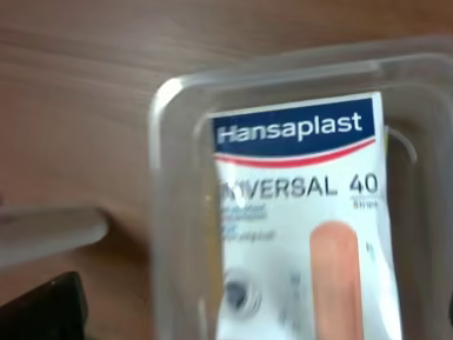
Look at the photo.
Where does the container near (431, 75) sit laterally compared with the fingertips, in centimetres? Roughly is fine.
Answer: right 9 centimetres
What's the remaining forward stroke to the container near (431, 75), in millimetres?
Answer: 157 millimetres
